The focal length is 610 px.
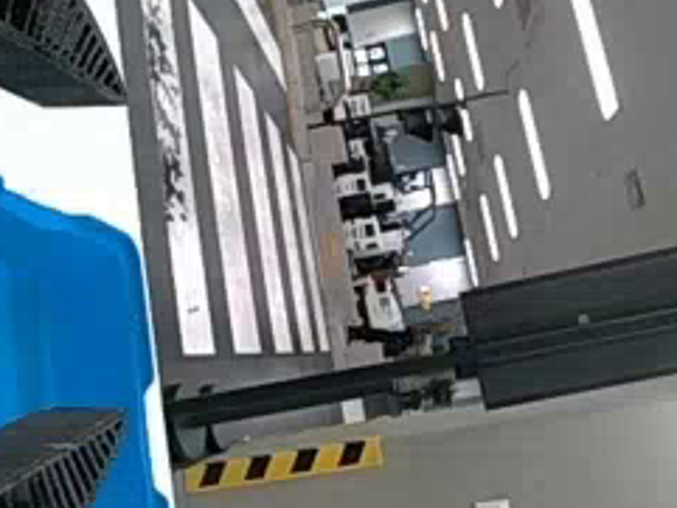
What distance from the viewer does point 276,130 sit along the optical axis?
19.644 ft

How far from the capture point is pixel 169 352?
101.32 inches

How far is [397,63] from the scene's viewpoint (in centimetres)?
790.9

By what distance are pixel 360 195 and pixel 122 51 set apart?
5.34m

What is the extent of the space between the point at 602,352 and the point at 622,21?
321.0 centimetres

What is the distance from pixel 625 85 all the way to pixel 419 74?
3.92 m

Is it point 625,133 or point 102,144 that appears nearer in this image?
point 102,144

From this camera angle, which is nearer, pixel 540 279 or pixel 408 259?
pixel 540 279

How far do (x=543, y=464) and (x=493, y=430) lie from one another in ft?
0.71

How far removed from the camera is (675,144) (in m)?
3.64

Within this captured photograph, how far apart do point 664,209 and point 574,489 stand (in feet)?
8.03

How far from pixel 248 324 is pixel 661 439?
7.647ft

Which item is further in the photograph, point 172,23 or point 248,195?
point 248,195

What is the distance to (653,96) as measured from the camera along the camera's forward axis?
382.6 cm

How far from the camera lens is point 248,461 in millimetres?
2437

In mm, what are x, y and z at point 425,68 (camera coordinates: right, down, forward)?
(1123, -2390, 7836)

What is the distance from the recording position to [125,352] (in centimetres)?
47.2

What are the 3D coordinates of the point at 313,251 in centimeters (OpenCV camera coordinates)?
(-28.4, -3.3, 694.8)

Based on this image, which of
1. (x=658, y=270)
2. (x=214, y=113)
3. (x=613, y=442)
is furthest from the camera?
(x=214, y=113)

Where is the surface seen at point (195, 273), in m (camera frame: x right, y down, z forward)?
(-0.701, 0.096, 2.997)

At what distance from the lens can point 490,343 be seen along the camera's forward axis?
164.0 centimetres

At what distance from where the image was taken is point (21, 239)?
0.40 m

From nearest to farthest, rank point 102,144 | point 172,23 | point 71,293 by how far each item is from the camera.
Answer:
point 71,293 → point 102,144 → point 172,23
